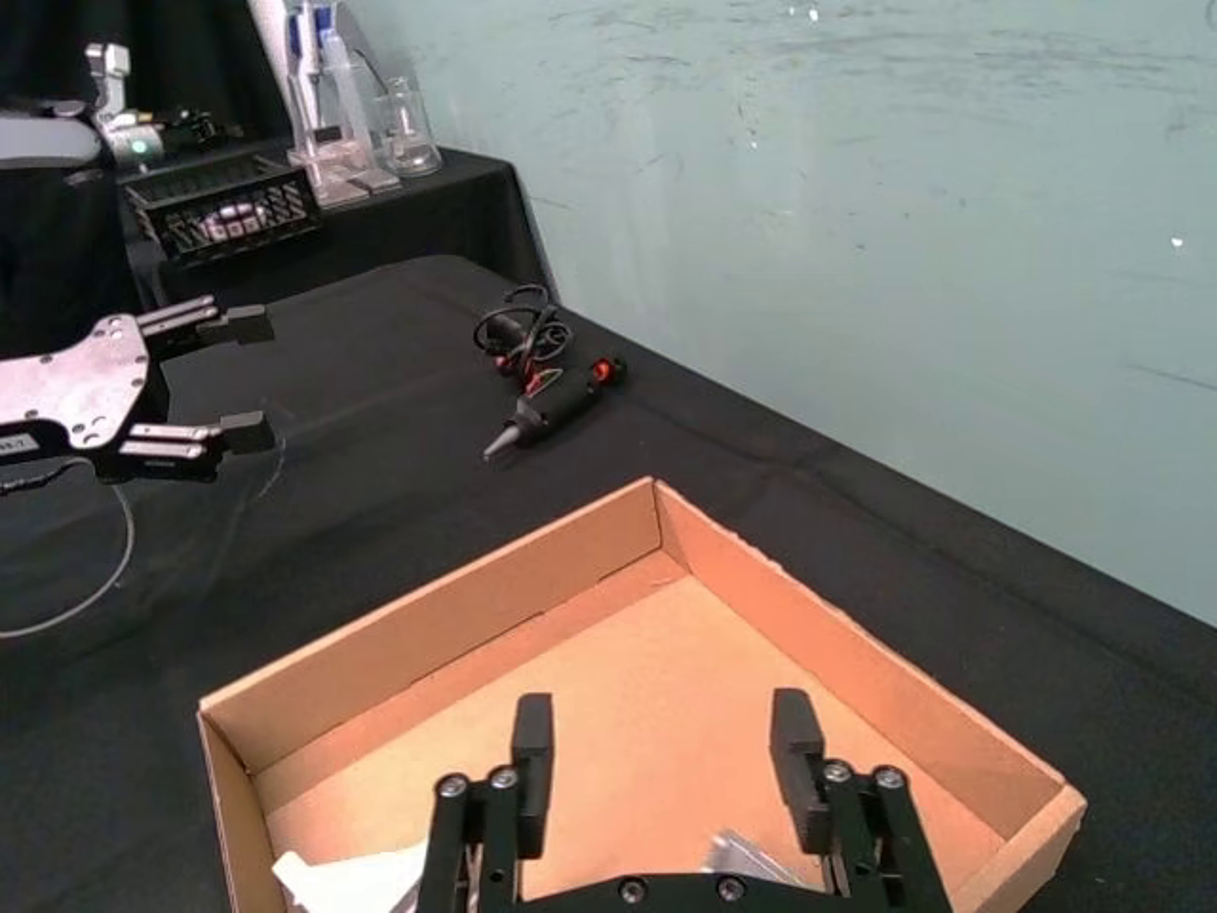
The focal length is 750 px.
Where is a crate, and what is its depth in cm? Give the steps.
Position in the image: (221, 208)
Edge pixels: (141, 227), (309, 185)
Size in the image = √((309 - 141)² + (227 - 185)²) = 173 px
Physical size ≈ 22.7 cm
Depth = focal length × physical size / size in the image = 750 × 22.7 / 173 = 98.4 cm
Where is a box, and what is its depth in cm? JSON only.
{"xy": [660, 628], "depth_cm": 31.9}
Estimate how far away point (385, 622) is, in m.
0.29
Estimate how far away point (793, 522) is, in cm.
36.6
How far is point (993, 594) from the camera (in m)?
0.31
